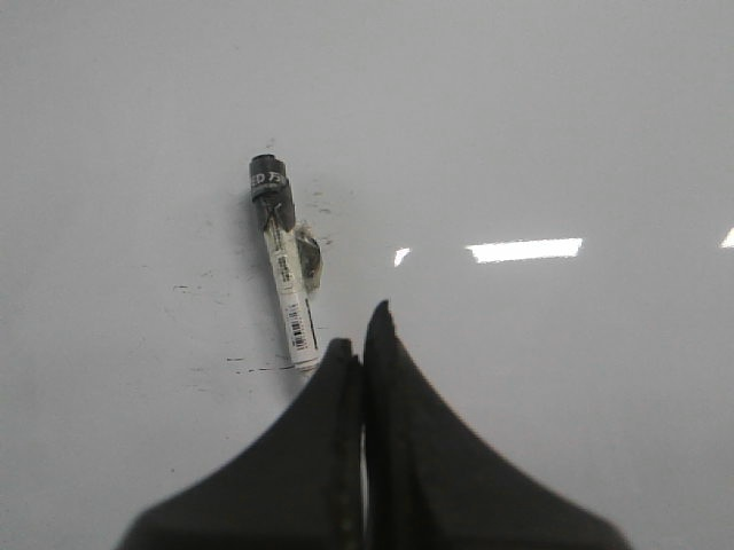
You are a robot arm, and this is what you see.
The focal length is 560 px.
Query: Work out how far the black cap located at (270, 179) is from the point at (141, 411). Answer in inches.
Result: 5.9
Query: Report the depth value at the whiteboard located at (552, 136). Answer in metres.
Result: 0.334
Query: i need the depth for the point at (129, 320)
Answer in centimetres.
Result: 32.0
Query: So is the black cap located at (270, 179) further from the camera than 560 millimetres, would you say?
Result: No.
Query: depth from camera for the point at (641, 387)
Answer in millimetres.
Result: 321
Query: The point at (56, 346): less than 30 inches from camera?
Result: Yes.
